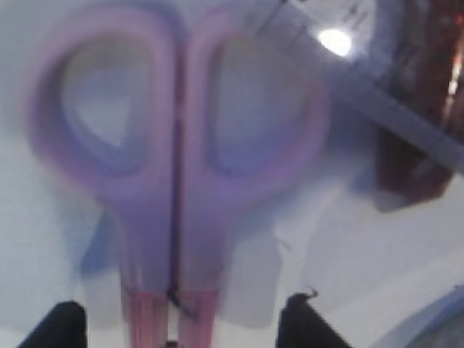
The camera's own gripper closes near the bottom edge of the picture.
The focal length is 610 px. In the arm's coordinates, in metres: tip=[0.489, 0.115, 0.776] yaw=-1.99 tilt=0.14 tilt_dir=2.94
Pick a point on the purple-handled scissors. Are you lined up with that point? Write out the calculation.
Purple-handled scissors: pixel (174, 219)
Spot straight below the gripper: (182, 323)
Offset right in the picture ~ -0.002 m
Offset up in the picture ~ 0.025 m
Picture right, in the arm's axes = (cos(yaw), sin(yaw)) = (cos(-1.99), sin(-1.99)) = (-0.407, -0.913)
Picture up, in the arm's axes = (-sin(yaw), cos(yaw)) = (0.913, -0.407)
Move = offset right * picture right + offset up * picture up = -0.002 * (-0.407, -0.913) + 0.025 * (0.913, -0.407) = (0.024, -0.008) m
Goal = tip + move = (0.489, 0.115) + (0.024, -0.008) = (0.513, 0.107) m
Distance to move = sqrt(0.024**2 + (-0.008)**2) = 0.025 m
Lined up (within 0.02 m)? 0.025 >= 0.02, so no
